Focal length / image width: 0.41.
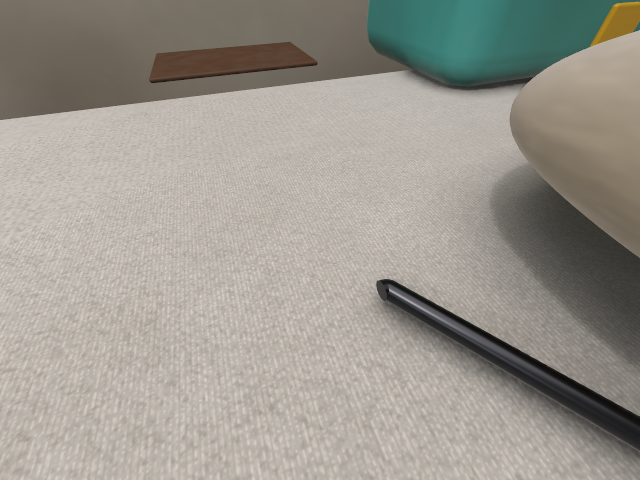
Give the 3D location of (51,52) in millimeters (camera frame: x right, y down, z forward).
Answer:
(-920, -642, 947)

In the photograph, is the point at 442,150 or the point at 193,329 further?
the point at 442,150

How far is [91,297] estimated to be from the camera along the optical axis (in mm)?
227

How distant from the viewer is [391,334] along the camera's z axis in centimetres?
20.1

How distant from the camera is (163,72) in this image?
58.2 centimetres

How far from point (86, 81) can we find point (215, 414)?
53.81 inches

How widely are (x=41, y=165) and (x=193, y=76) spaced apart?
1.082 ft

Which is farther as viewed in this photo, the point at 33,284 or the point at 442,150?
the point at 442,150

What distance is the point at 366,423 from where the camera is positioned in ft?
0.53

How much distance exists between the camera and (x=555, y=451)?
5.98 inches

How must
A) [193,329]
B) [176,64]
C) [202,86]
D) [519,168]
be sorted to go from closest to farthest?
[193,329] → [519,168] → [176,64] → [202,86]

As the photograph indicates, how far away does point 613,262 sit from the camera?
0.805ft

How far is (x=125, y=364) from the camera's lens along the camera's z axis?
18.8 centimetres

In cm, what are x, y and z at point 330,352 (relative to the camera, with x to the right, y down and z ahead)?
(0.7, 7.8, 19.2)

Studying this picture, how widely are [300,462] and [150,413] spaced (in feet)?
0.31

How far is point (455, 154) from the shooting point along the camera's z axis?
0.39 meters

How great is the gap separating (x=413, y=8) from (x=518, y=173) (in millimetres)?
474

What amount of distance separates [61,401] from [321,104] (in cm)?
53.0

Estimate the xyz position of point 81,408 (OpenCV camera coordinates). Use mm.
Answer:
(-147, 104, 170)

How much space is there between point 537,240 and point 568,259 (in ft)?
0.09

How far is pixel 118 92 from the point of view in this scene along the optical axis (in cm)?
108.0

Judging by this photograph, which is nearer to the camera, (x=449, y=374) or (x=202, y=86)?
(x=449, y=374)

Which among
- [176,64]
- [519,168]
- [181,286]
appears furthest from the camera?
[176,64]
